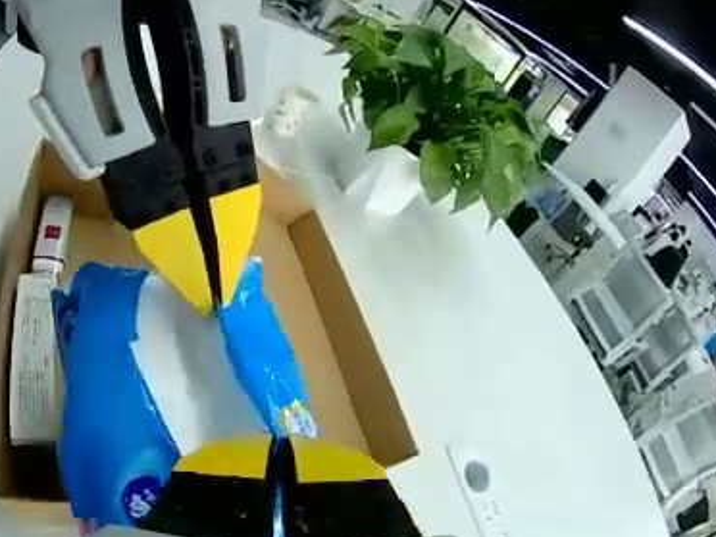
Input: Which is more close to camera, the open box @ (351, 345) or the blue soft pack @ (158, 393)?
Output: the blue soft pack
Input: Tell me the distance from the viewpoint to point (89, 135).
Output: 0.087 m
Input: What's the range from the camera to point (462, 85)?
Output: 0.504 m
Input: Tell me the distance from the camera to point (43, 18).
Output: 0.063 m
